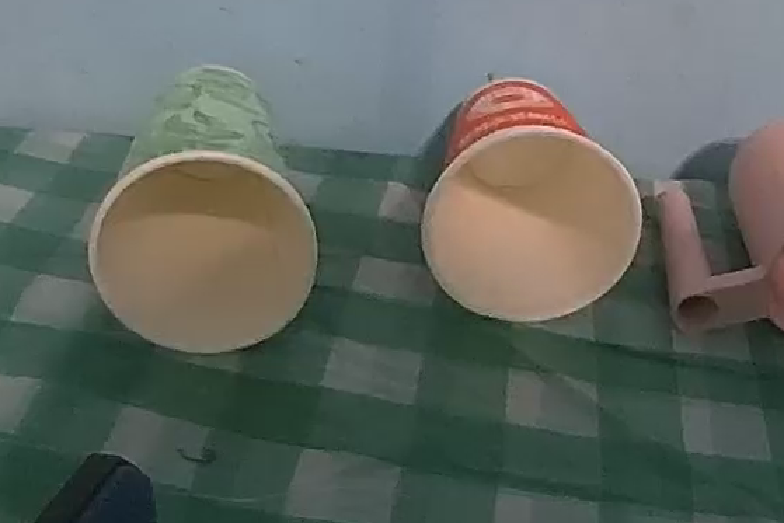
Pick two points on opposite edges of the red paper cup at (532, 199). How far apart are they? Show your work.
True size ~ 8.8 cm
Edge pixels: (442, 290), (593, 140)
Apparent size = sqrt((593 - 442)**2 + (290 - 140)**2) = 213 px
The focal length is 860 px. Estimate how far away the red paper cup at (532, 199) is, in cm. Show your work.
Distance from the camera = focal length * true size / apparent size = 860 * 8.8 / 213 = 35.5 cm
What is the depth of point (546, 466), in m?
0.302
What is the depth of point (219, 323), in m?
0.328
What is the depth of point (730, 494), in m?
0.299
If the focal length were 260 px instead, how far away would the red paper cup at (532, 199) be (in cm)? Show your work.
Distance from the camera = focal length * true size / apparent size = 260 * 8.8 / 213 = 10.7 cm
